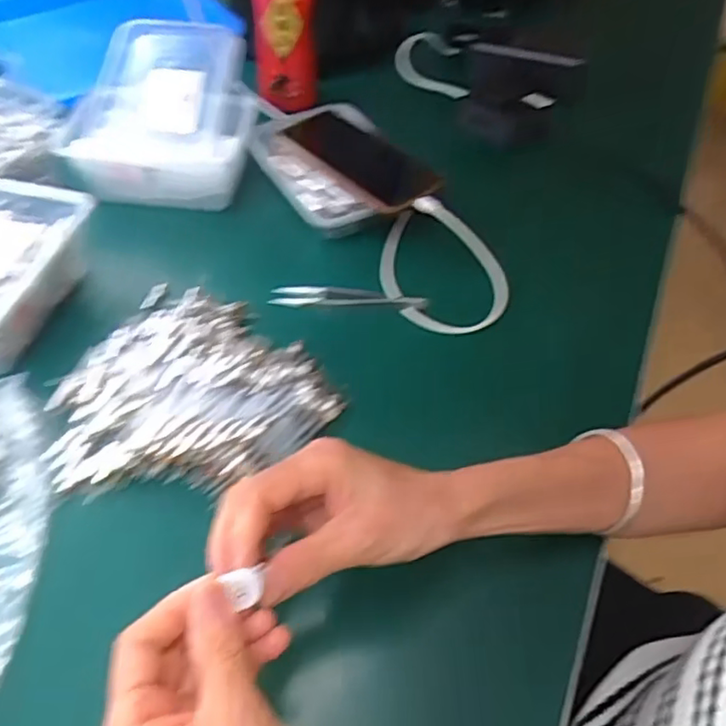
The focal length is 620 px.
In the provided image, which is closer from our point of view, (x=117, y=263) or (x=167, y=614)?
(x=167, y=614)

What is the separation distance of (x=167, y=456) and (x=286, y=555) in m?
0.146

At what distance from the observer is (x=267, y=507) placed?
29.5 centimetres

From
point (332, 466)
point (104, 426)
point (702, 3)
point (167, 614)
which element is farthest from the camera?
point (702, 3)

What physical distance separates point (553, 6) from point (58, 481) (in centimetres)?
99.1

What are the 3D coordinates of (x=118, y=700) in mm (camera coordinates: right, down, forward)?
(-95, 131, 237)

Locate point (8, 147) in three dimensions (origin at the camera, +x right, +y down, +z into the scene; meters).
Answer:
(-0.324, -0.196, 0.546)

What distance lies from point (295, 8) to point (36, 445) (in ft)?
1.656

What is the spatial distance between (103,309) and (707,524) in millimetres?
508

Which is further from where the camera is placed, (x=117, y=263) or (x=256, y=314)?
(x=117, y=263)

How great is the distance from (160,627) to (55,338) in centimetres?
35.9

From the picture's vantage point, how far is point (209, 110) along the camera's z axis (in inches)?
24.02

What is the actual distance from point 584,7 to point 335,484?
101.0cm

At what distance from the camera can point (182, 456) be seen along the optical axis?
40.3 cm

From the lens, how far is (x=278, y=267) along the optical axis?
63.6cm

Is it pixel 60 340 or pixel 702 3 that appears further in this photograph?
pixel 702 3

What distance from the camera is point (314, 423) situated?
1.450 ft

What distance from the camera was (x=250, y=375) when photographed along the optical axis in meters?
0.442

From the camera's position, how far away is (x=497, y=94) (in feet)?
2.336

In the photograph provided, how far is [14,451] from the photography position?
1.353 ft

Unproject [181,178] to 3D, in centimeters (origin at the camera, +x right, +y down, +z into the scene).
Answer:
(-17.0, -17.1, 56.9)

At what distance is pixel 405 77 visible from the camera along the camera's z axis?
75.6 centimetres

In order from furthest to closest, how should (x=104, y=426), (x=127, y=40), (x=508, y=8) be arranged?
1. (x=508, y=8)
2. (x=127, y=40)
3. (x=104, y=426)
